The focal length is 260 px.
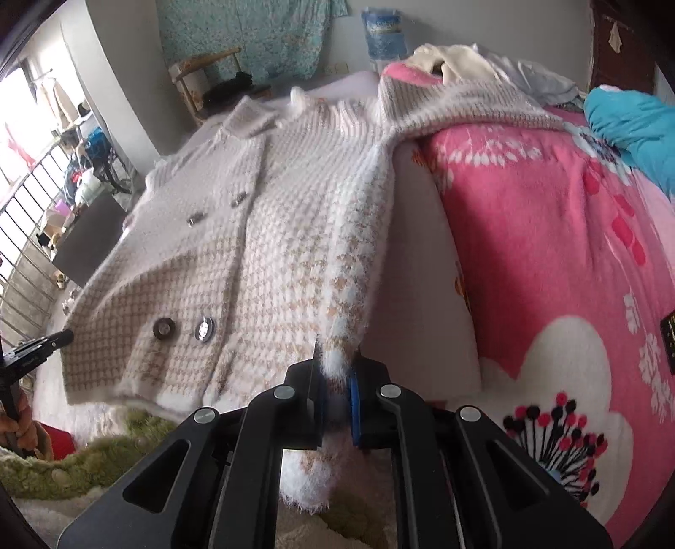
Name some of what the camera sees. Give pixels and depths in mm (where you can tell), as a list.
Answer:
- pink flowered blanket [549, 254]: 174 mm
- fuzzy beige-and-white houndstooth coat [262, 237]: 271 mm
- turquoise garment [633, 127]

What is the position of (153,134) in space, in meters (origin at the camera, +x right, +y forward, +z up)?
(-1.224, 1.225, 0.979)

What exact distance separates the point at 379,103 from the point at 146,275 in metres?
0.45

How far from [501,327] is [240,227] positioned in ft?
0.93

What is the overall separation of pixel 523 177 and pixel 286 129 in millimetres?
400

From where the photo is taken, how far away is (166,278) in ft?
0.88

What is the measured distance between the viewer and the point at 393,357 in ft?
0.57

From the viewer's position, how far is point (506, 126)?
0.982 feet

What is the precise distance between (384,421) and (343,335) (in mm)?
47

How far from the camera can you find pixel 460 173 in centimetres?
25.8

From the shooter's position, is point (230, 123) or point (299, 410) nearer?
point (299, 410)

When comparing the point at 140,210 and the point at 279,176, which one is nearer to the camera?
the point at 279,176

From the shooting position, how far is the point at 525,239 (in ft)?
0.62

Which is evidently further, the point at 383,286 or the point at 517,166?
the point at 517,166

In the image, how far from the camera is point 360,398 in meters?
0.08

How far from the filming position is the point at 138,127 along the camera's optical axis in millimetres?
1116

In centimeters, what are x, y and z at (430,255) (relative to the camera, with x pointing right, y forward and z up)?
(8.8, 22.7, 2.3)

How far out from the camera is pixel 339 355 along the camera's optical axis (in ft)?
0.34
